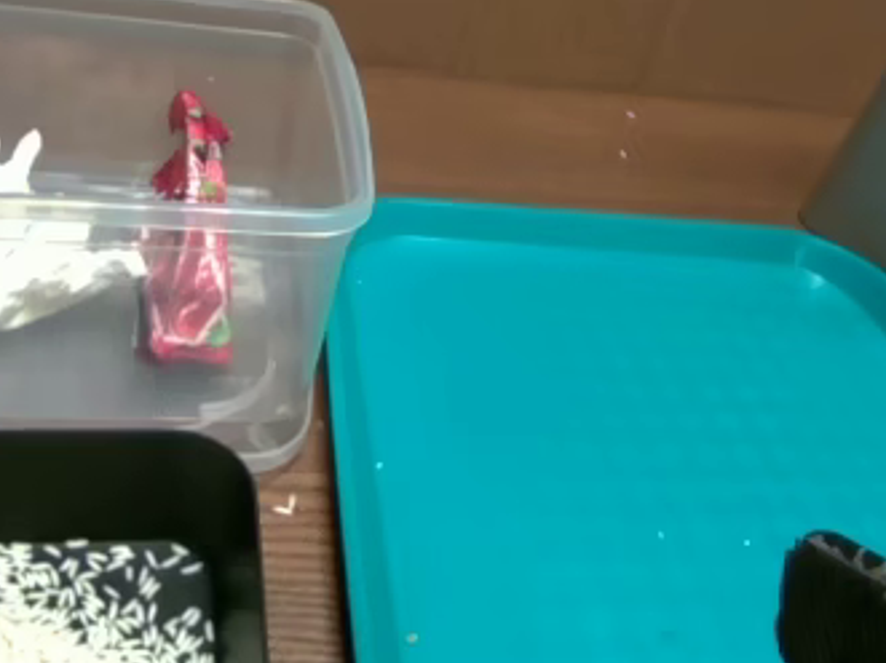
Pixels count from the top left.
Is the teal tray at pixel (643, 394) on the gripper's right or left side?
right

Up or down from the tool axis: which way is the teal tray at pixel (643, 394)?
down

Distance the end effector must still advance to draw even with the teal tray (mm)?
236 millimetres

